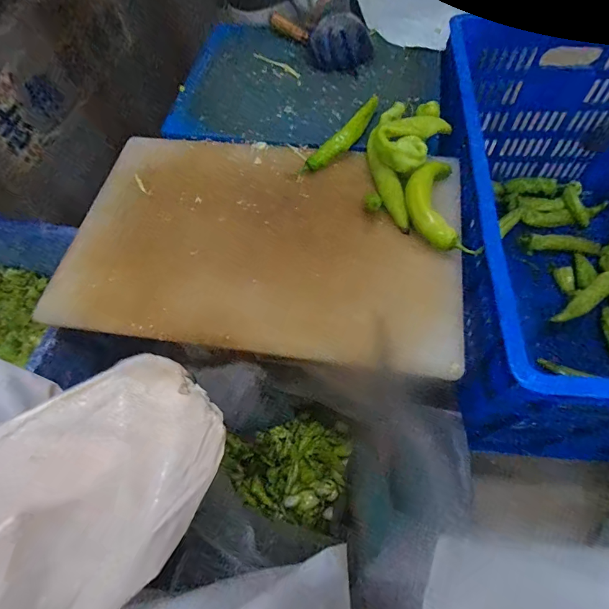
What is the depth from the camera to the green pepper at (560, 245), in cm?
84.6
